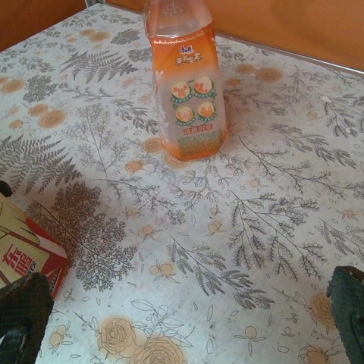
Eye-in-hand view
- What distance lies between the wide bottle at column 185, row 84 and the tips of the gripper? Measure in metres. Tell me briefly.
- 0.200 meters, roughly.
